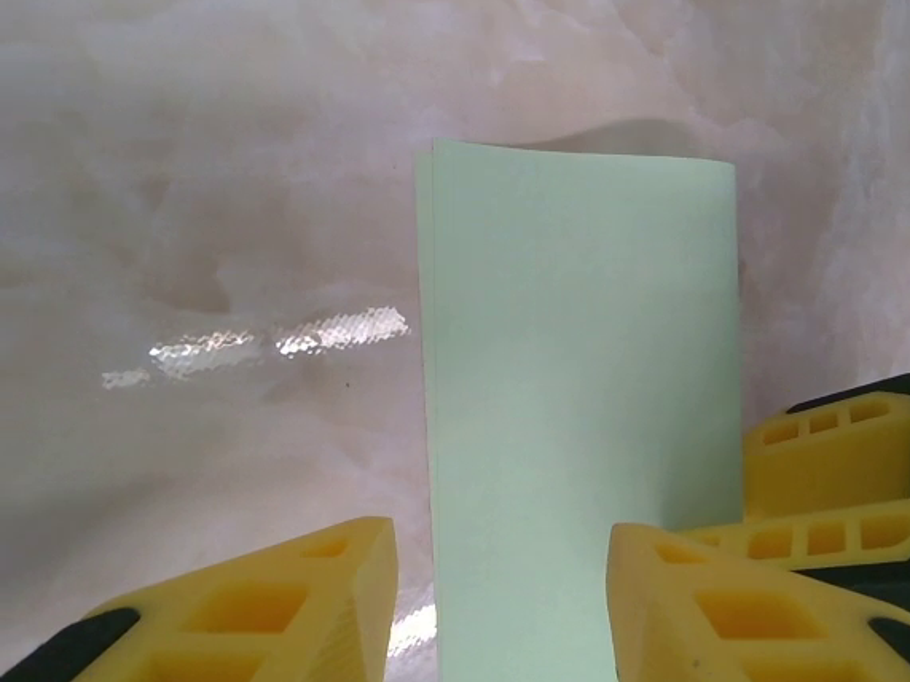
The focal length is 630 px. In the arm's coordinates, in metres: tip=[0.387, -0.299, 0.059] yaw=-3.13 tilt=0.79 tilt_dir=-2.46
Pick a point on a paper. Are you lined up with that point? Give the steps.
Paper: pixel (582, 319)
Spot straight below the gripper: (378, 491)
Offset right in the image ≈ 0.044 m
Offset up in the image ≈ 0.035 m
Image right, in the arm's axes = (cos(yaw), sin(yaw)) = (cos(-3.13), sin(-3.13)) = (-1.000, -0.012)
Image up, in the arm's axes = (-sin(yaw), cos(yaw)) = (0.012, -1.000)
Move = offset right * image right + offset up * image up = 0.044 * (-1.000, -0.012) + 0.035 * (0.012, -1.000) = (-0.044, -0.036) m
New position = tip + move = (0.387, -0.299) + (-0.044, -0.036) = (0.343, -0.335) m
Length of the move = sqrt((-0.044)^2 + (-0.036)^2) = 0.057 m
Lined up (within 0.02 m)? 0.057 >= 0.02, so no
